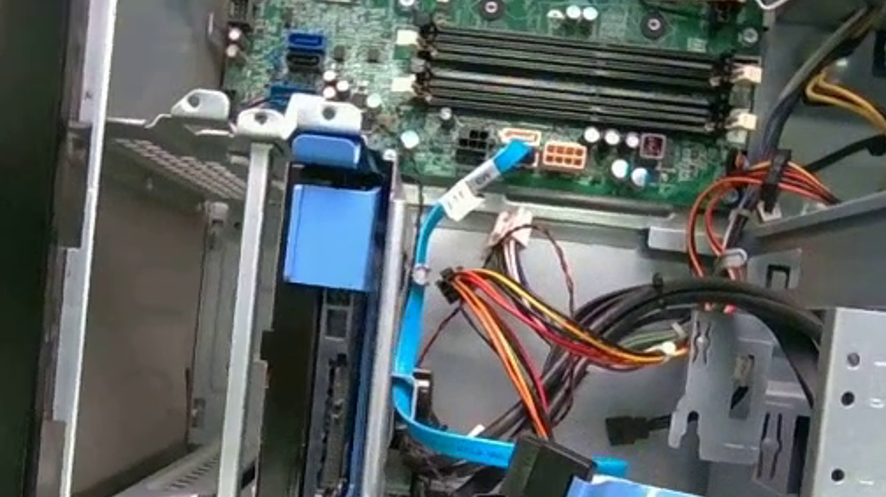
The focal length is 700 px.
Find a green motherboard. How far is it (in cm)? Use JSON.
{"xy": [472, 21], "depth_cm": 32.0}
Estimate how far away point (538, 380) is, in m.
0.28
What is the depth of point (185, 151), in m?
0.22
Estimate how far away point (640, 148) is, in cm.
31.3
